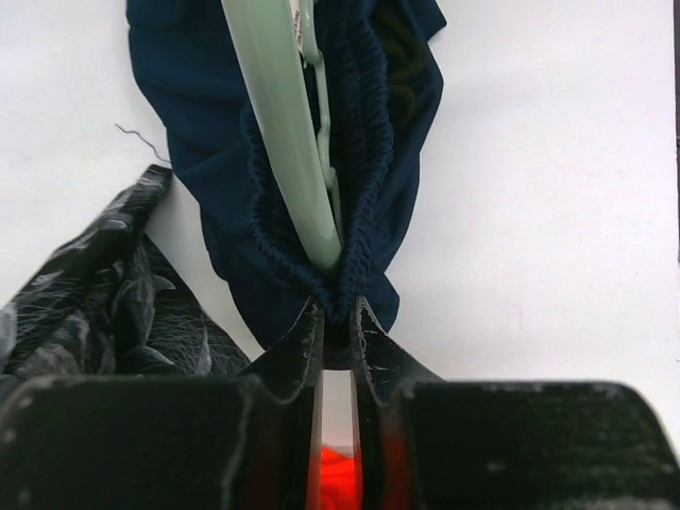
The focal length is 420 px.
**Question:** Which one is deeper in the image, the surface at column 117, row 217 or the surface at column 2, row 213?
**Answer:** The surface at column 2, row 213

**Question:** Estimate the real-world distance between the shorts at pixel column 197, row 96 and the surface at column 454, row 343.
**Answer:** Approximately 230 mm

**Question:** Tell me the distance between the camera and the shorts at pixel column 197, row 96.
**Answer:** Approximately 249 mm

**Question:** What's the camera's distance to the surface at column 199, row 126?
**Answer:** Approximately 257 mm

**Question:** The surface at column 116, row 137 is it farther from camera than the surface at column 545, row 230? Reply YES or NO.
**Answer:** YES

